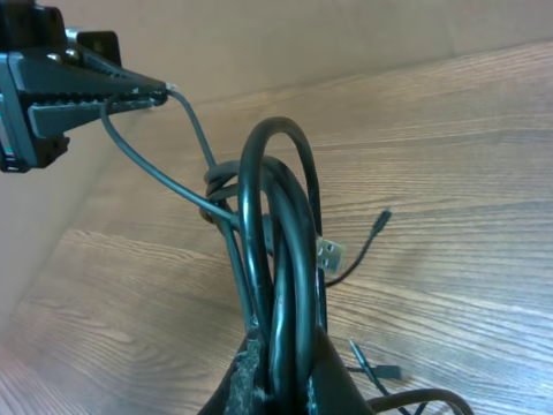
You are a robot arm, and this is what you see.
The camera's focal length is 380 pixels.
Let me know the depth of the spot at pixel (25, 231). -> 0.906 m
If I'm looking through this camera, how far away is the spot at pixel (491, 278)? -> 0.369 m
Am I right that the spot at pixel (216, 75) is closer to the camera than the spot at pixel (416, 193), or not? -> No
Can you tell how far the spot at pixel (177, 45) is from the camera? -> 0.785 m
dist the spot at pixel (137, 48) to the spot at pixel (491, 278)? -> 0.832 m
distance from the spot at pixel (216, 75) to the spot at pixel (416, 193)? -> 0.542 m
